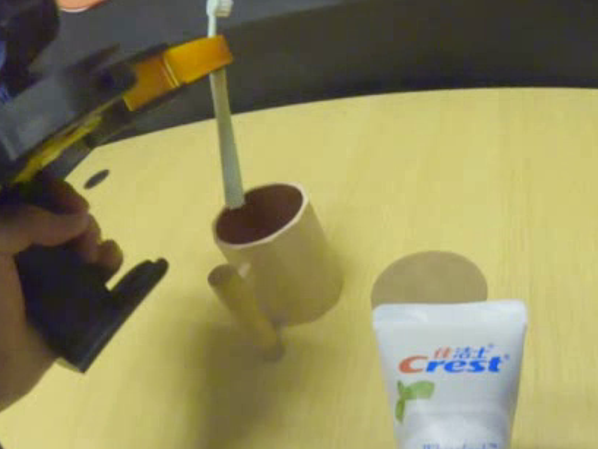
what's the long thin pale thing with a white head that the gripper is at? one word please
toothbrush

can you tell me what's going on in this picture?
a hand-held gripper is at a toothbrush standing in a tan cup on a light wooden table, with a crest toothpaste tube and a round brown coaster nearby.

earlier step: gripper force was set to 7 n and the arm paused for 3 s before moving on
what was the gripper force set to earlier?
7 n

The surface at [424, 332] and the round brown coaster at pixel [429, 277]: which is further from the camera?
the round brown coaster at pixel [429, 277]

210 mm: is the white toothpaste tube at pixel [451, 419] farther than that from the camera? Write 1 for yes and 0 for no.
0

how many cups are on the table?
there's one cup on the table.

